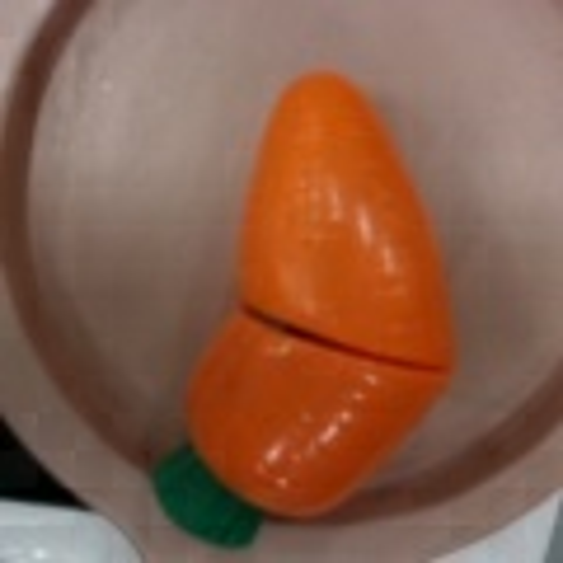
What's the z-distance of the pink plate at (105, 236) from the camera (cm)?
~13.6 cm.
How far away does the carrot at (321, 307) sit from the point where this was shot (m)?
~0.114 m.
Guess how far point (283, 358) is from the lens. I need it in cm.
~11.5 cm.
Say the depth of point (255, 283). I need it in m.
~0.117 m.
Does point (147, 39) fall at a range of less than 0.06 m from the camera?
No.
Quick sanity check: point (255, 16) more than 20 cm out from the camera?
No.
